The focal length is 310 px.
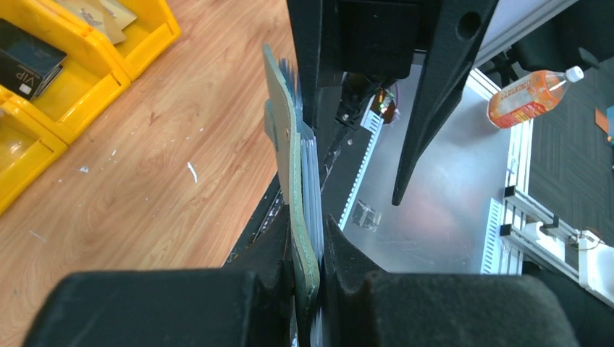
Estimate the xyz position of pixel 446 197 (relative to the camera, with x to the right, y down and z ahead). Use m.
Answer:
(0.293, 0.046, 0.681)

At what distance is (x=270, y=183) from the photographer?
0.516 meters

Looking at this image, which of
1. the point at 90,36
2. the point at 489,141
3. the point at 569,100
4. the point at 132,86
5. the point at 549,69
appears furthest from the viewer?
the point at 569,100

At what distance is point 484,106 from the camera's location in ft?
2.774

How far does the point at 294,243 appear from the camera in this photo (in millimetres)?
99

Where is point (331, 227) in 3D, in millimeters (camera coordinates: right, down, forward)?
(7, 19, 118)

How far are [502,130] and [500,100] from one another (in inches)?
3.56

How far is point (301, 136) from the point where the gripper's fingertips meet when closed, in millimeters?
41

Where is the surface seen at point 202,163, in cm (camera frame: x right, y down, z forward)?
(-16.8, -2.0, 47.7)

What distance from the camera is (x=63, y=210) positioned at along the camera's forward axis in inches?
15.21

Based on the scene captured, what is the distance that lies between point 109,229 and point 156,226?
55mm

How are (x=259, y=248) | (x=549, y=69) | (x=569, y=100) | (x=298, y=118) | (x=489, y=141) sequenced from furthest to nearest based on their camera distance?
(x=569, y=100) → (x=549, y=69) → (x=489, y=141) → (x=298, y=118) → (x=259, y=248)

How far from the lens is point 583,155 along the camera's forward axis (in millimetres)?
2800

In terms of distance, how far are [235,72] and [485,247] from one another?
0.637 metres

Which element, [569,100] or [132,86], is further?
[569,100]

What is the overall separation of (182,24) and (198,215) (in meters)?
0.329

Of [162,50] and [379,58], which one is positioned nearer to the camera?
[379,58]

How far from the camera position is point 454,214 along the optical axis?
2.221ft

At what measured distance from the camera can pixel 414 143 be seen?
13.5 cm

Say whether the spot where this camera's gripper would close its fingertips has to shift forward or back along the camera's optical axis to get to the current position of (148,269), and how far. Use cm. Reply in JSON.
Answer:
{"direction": "forward", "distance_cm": 25.9}

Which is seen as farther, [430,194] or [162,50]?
[430,194]

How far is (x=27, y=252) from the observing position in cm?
36.0

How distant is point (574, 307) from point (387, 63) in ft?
2.846

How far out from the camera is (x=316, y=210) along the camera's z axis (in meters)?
0.111

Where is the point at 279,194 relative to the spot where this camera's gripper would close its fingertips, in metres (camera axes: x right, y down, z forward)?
(-0.055, 0.010, 0.369)

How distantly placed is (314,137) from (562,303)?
2.845ft

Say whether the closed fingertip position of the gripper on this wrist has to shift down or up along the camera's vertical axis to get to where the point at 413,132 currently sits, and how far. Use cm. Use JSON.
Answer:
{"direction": "up", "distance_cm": 3.7}
